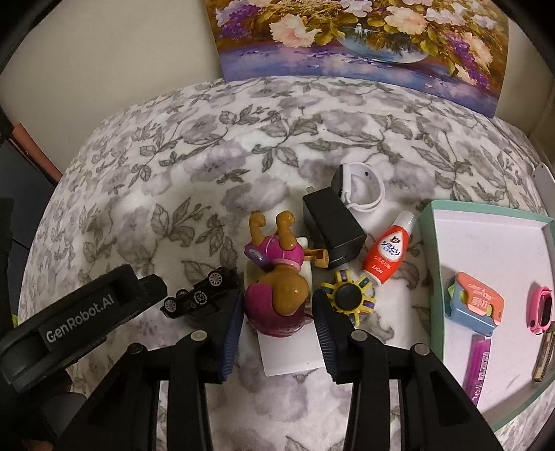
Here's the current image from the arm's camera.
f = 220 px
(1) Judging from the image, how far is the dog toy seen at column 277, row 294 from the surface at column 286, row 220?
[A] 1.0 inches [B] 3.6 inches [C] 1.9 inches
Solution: [C]
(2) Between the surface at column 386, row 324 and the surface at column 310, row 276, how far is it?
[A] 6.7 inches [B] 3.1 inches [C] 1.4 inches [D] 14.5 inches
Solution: [B]
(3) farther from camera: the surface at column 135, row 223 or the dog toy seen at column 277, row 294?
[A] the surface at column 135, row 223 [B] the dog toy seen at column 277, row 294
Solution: [A]
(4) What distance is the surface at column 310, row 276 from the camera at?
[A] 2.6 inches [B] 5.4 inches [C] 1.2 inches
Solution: [B]
